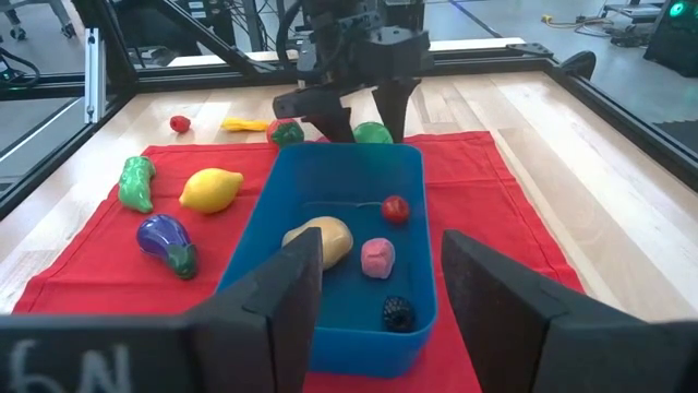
Could you tell me how far apart pixel (545, 225) and the dark berry at (398, 312) really are (centimeters)? Format: JSON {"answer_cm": 17.5}
From this vantage point, how far off is the dark berry at (398, 312) (centimeters)? Format: JSON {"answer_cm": 24.3}
How far into the scene is pixel (259, 84), counting from the camera (centimeters)? Format: JSON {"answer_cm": 60.4}
What is the range offset of pixel (596, 155) behind pixel (642, 266) (centimeters)? Format: JSON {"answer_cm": 11.9}
Is it pixel (329, 39) or pixel (484, 31) that's farther from the camera? Format: JSON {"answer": "pixel (484, 31)"}
What's the distance between pixel (259, 84) and pixel (642, 266) (centimeters)? Format: JSON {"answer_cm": 56.5}
Which is nearer to us in this shot, pixel (545, 225) or pixel (259, 241)? Format: JSON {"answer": "pixel (259, 241)"}
